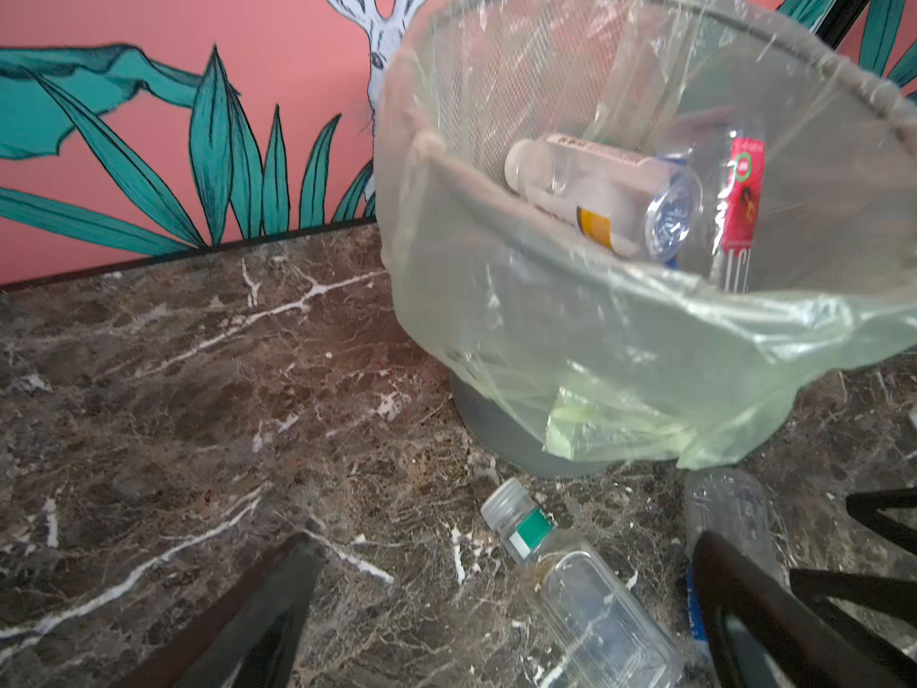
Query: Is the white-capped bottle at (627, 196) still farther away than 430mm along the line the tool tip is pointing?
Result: no
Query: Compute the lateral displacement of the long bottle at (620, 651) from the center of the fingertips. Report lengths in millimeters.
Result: 81mm right
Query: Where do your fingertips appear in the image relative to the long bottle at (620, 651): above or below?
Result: above
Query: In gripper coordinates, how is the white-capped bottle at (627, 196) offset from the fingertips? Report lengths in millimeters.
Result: 79mm right / 52mm up / 176mm forward
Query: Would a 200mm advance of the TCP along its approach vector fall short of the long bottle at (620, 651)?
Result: no
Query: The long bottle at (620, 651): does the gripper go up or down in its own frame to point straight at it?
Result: down
